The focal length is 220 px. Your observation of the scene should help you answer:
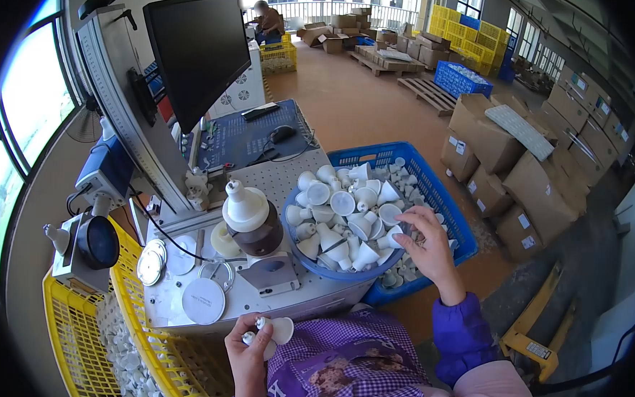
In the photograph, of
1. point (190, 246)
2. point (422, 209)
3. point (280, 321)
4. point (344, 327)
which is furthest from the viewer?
point (344, 327)

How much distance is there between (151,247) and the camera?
52.4 cm

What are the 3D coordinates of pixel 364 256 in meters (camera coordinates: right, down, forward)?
(0.085, 0.105, 0.384)

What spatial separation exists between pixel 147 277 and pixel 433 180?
1125mm

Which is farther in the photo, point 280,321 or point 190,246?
point 190,246

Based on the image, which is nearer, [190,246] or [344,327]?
[190,246]

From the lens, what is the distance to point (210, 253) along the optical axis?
1.727 ft

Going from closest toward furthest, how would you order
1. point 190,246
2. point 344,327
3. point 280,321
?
point 280,321
point 190,246
point 344,327

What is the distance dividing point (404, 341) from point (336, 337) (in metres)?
0.217

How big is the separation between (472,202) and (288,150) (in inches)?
68.34

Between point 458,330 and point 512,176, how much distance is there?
1489 millimetres

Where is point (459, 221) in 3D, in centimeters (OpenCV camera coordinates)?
(55.6, 9.2, 73.5)

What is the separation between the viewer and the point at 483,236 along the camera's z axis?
1.457 m

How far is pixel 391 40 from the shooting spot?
5.249m

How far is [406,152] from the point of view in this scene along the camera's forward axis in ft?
3.245

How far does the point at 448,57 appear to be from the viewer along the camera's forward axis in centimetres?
408.7

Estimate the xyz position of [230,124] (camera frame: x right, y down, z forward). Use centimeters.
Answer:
(-40.1, -33.7, 91.8)

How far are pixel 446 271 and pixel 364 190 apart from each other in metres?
0.228

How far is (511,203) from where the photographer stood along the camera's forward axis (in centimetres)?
118.1

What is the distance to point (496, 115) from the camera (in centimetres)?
115.2

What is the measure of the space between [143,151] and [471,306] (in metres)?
0.693

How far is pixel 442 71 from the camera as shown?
9.932ft
